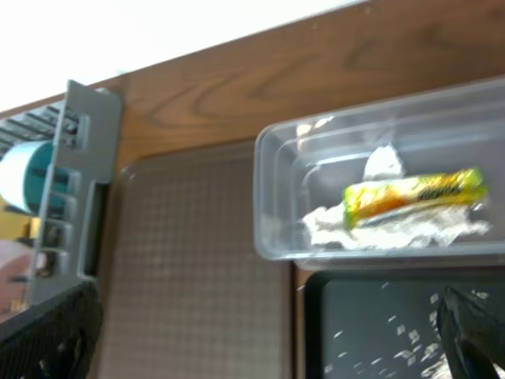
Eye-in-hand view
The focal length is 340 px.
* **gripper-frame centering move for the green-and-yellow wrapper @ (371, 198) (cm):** right 10.7 and down 8.2
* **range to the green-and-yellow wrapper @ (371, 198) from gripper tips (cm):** 27.5
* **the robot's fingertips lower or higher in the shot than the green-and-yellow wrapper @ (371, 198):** lower
